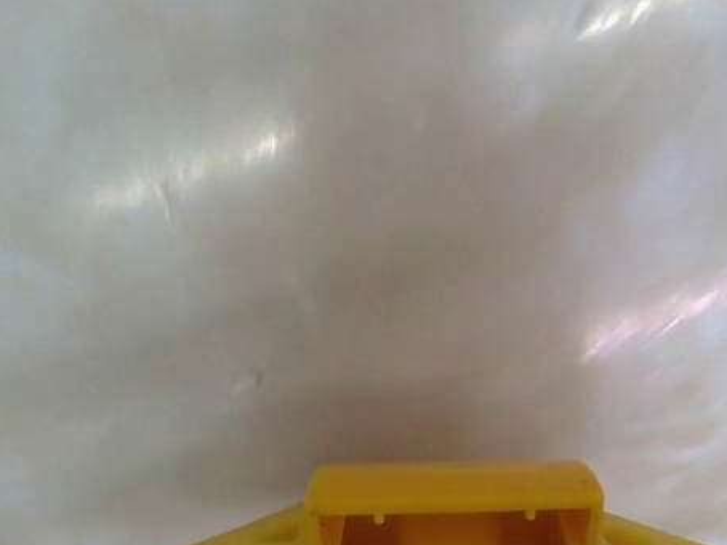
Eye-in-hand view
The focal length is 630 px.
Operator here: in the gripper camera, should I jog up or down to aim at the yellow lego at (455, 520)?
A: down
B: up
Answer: B
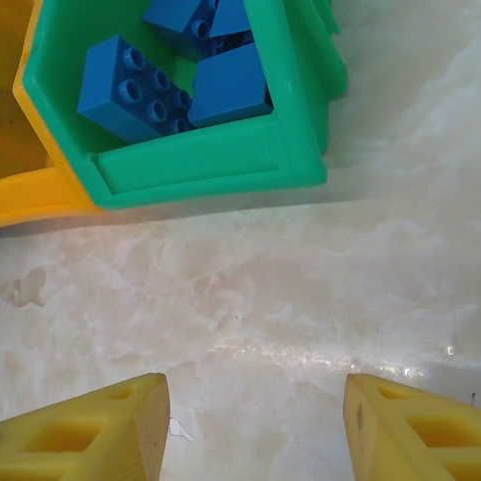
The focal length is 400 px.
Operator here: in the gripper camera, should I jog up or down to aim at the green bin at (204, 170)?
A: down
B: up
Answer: B
